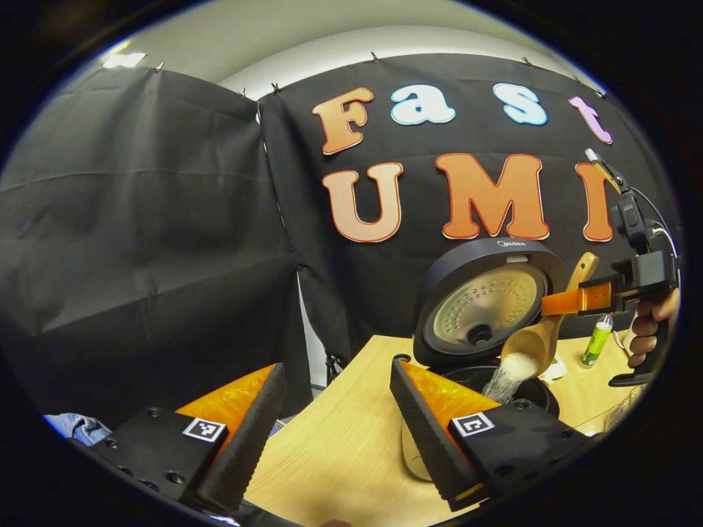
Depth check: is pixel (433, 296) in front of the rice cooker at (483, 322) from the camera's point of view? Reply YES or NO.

YES.

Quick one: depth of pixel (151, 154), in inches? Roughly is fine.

17 in.

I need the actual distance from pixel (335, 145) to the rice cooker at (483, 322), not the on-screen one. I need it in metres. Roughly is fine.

0.86 m.

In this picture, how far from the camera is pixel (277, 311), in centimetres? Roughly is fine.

94 cm.

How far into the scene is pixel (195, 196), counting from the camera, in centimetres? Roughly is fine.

59 cm.

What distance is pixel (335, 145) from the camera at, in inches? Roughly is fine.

33 in.

